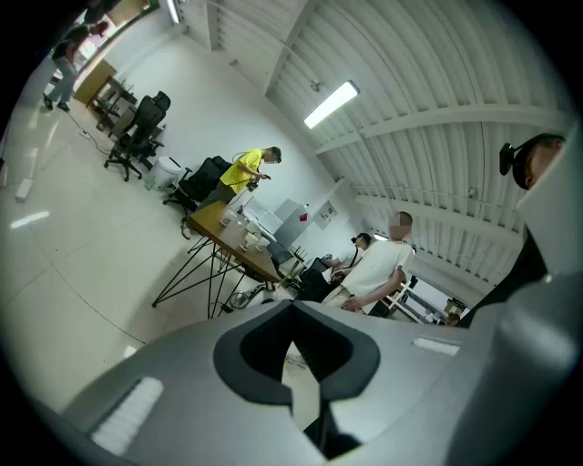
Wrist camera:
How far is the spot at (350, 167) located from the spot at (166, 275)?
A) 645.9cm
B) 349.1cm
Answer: B)
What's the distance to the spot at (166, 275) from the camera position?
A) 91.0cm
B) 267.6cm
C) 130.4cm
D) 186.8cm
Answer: A)
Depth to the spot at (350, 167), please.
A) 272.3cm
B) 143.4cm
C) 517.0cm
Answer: A)
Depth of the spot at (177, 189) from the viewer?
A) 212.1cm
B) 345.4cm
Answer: A)
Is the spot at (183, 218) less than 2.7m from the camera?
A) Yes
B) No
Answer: A)
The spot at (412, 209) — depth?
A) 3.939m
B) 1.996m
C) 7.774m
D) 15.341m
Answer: B)
